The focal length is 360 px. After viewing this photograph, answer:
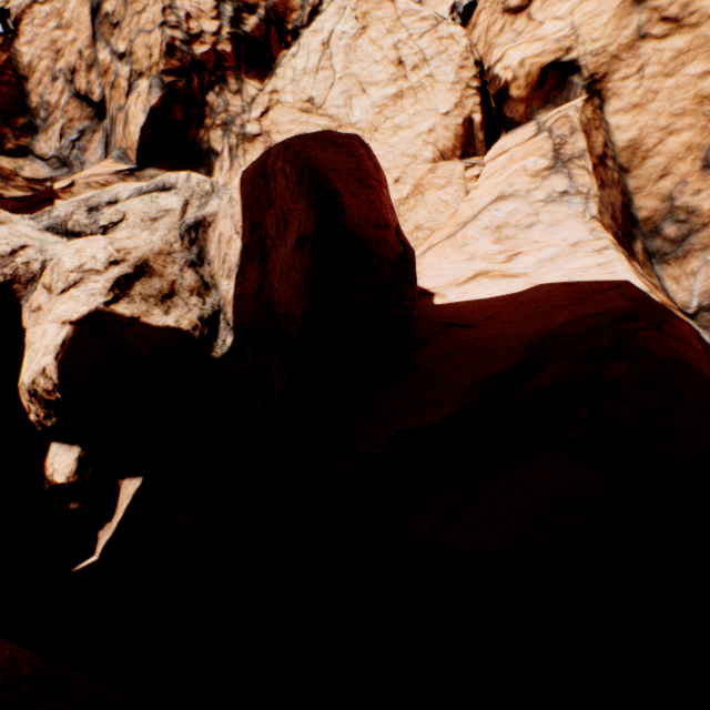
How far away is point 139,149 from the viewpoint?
14.9 metres

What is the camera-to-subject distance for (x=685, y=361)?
397 centimetres

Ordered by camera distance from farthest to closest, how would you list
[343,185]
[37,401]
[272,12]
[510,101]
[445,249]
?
[272,12]
[510,101]
[445,249]
[37,401]
[343,185]

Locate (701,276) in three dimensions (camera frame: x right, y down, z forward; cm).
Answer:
(1072, -242, 1098)

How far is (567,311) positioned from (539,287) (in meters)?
1.04

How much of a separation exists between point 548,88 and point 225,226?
47.7 feet

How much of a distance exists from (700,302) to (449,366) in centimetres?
1137

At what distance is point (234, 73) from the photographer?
15.5 meters

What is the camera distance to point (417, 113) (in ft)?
49.3

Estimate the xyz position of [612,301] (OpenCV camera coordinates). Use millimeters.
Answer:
(3695, -771, 5086)

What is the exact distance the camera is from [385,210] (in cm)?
450

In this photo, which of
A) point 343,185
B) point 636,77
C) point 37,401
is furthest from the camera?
point 636,77

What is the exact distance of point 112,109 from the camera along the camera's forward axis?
1577cm

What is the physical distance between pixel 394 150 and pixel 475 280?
30.9 ft

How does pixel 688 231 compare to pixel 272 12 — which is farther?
pixel 272 12

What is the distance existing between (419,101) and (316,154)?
14104 millimetres

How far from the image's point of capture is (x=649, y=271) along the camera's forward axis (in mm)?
11258

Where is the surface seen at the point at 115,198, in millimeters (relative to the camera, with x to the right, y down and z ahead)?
(-5998, -3938, 8906)

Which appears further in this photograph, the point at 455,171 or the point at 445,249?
the point at 455,171

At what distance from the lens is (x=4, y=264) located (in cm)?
773

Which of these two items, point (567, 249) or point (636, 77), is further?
point (636, 77)

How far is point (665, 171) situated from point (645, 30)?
511 centimetres

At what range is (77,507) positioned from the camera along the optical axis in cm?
596
